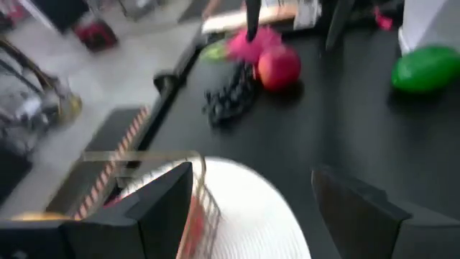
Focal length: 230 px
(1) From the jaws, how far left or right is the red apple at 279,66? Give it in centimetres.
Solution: 7.4 cm right
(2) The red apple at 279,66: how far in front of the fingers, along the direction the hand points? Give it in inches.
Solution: 13.4 in
